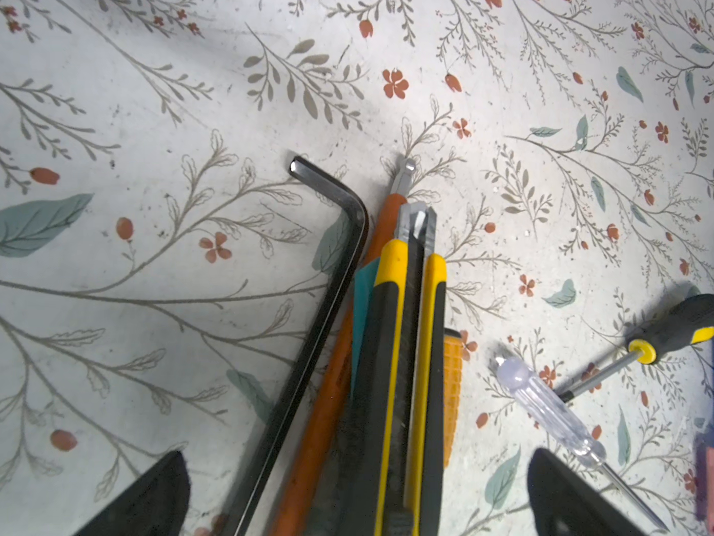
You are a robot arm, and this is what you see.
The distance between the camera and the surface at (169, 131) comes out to 15 cm.
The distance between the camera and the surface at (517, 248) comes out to 20 cm.
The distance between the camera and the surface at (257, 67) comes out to 16 cm.
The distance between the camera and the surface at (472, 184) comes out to 20 cm.
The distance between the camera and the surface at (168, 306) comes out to 14 cm.
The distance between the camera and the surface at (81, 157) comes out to 13 cm.
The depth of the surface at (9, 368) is 12 cm.
